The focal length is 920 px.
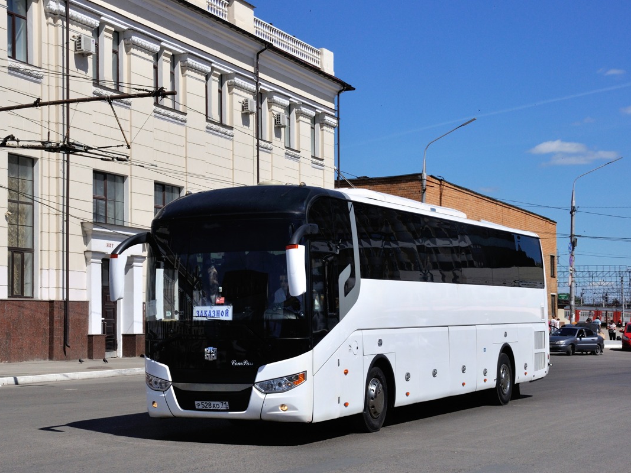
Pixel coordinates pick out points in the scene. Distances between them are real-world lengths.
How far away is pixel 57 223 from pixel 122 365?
4962 millimetres

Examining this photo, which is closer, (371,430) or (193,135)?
(371,430)

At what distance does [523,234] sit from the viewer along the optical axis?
59.6 feet

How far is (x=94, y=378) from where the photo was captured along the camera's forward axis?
24.1 meters

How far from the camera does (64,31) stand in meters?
29.0

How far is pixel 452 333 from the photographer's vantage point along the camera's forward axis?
14.3 meters

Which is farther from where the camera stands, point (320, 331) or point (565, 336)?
point (565, 336)

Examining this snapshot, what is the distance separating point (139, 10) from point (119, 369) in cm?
1383

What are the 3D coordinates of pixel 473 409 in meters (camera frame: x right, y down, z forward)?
(2.67, 2.92, 15.60)

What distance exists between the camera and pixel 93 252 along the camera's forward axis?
29.9m

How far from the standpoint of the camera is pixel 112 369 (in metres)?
25.7

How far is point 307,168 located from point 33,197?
59.2ft

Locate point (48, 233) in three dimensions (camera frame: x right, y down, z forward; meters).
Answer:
(-8.24, -0.10, 28.35)

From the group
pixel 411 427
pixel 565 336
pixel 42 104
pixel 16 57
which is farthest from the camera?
pixel 565 336

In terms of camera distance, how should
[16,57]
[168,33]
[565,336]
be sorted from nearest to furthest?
[16,57] < [168,33] < [565,336]

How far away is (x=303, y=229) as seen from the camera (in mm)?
10288

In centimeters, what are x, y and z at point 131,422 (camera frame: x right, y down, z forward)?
(-252, 255, 1260)

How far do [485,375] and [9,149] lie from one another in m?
17.0

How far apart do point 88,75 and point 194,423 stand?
64.9 feet

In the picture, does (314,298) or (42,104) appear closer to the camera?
(314,298)

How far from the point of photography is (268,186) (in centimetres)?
1125

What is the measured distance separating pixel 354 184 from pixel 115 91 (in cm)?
2726

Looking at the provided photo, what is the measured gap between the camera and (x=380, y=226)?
40.9 feet
